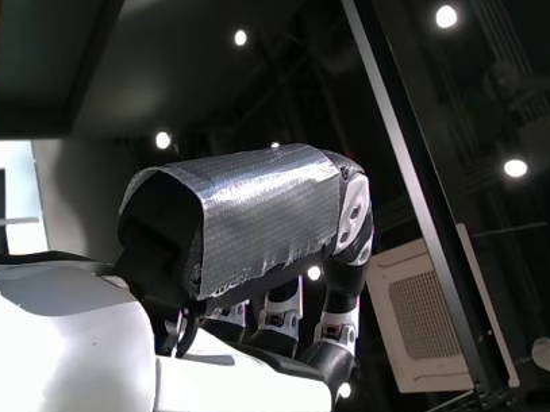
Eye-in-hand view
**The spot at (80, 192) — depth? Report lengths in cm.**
507.1

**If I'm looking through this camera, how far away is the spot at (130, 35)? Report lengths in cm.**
403.9

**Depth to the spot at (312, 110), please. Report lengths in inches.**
168.9

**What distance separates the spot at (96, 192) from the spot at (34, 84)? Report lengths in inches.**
44.8

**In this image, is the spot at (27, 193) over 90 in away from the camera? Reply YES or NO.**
YES

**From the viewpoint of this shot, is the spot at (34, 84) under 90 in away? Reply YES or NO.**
NO

